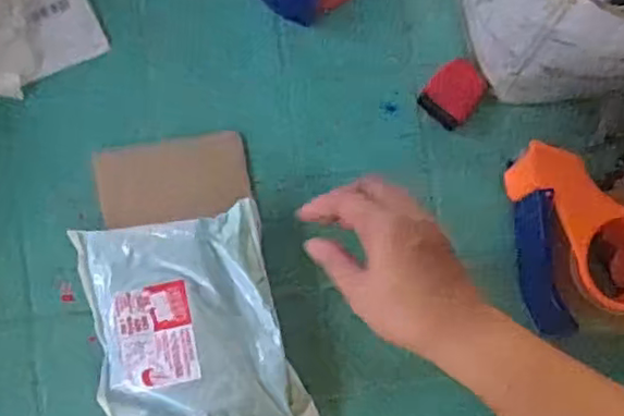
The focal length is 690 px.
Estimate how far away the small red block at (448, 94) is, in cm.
57.5
